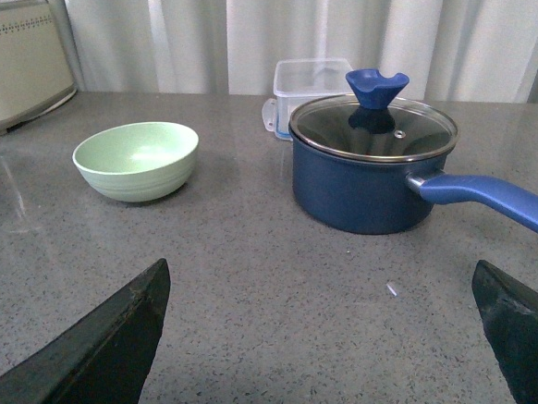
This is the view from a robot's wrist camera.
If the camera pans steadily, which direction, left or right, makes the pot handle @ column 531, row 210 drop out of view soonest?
Left.
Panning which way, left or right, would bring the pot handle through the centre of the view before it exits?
Right.
